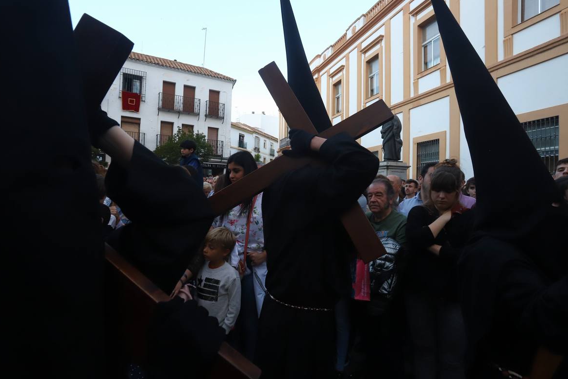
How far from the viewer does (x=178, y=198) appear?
93cm

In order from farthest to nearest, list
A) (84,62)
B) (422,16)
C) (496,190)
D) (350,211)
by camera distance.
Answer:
(422,16), (350,211), (496,190), (84,62)

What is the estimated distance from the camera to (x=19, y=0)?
24.7 inches

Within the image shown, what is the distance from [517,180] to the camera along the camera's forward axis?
4.52 ft

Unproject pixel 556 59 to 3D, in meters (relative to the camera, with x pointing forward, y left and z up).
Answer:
(8.28, -5.92, 2.84)

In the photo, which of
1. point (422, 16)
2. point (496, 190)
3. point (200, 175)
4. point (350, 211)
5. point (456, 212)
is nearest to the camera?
point (496, 190)

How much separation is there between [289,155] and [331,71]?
1734cm

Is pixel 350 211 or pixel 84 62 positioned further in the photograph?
pixel 350 211

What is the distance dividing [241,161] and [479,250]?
2105 mm

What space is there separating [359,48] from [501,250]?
1580cm

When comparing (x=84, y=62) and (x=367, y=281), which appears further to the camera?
(x=367, y=281)

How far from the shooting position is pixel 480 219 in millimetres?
1537

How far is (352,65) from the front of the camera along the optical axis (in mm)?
16291

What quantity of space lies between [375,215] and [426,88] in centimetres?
1013

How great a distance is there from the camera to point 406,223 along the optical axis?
3.00 meters

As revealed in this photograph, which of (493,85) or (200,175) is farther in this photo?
(200,175)

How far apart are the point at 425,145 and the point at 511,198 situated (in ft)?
38.1

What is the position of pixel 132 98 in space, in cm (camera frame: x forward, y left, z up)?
(2284, 939, 559)

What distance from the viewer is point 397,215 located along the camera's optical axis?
3.29 metres

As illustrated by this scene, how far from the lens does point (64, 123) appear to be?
0.68 meters

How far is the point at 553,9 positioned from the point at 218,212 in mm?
9868

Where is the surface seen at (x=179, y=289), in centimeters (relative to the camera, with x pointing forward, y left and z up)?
(246, 69, -66)

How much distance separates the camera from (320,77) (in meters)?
19.3
